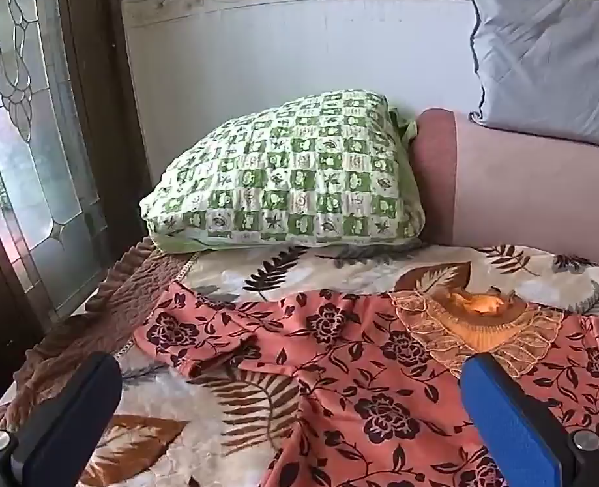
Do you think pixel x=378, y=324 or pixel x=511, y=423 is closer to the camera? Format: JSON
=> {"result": "pixel x=511, y=423"}
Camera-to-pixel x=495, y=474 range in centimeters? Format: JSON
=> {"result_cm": 34.0}
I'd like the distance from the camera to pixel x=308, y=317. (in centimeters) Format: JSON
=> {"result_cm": 57.2}
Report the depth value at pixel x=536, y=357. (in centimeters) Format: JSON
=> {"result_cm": 48.6}
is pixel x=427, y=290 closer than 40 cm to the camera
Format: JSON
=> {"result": false}
